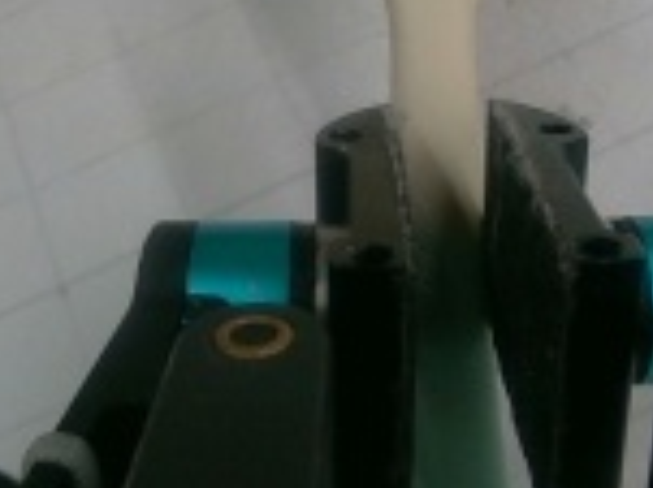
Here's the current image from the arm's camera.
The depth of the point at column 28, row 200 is 16.8 centimeters.
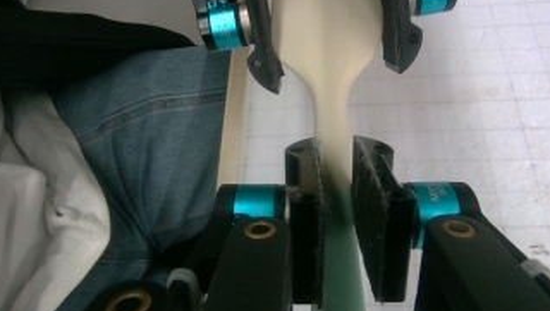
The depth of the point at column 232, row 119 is 26.4 centimeters.
